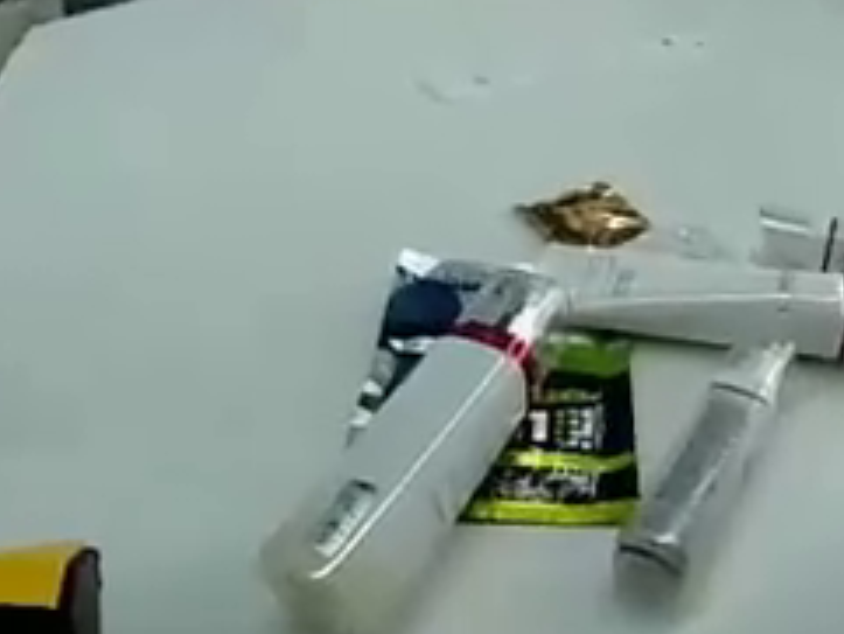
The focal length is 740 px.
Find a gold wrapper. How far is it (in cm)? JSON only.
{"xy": [590, 208], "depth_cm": 44.3}
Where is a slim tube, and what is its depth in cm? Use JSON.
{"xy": [702, 467], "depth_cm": 24.3}
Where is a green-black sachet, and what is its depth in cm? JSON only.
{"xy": [558, 439], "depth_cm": 29.1}
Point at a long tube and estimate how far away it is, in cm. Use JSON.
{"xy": [747, 309], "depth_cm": 32.3}
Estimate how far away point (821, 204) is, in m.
0.442
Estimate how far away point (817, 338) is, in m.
0.312
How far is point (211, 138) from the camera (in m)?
0.550
